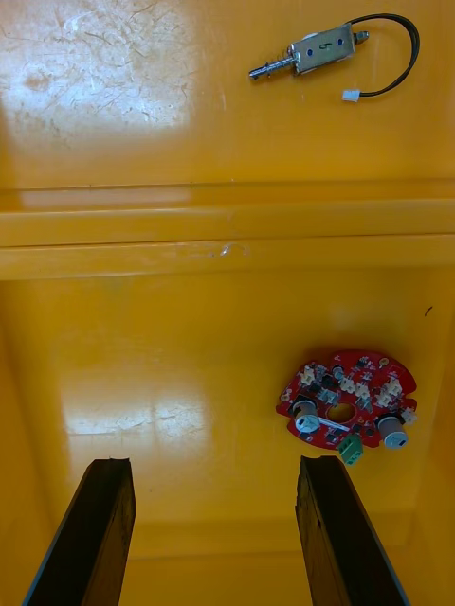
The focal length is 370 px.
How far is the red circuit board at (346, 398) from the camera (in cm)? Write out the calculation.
True span ~ 8.7 cm
Edges: (279, 402), (406, 396)
Span in the image = sqrt((406 - 279)**2 + (402 - 396)**2) = 127 px
Depth = focal length * true span / span in the image = 370 * 8.7 / 127 = 25.3 cm
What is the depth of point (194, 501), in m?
0.29
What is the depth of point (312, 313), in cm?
24.2
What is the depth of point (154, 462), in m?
0.28
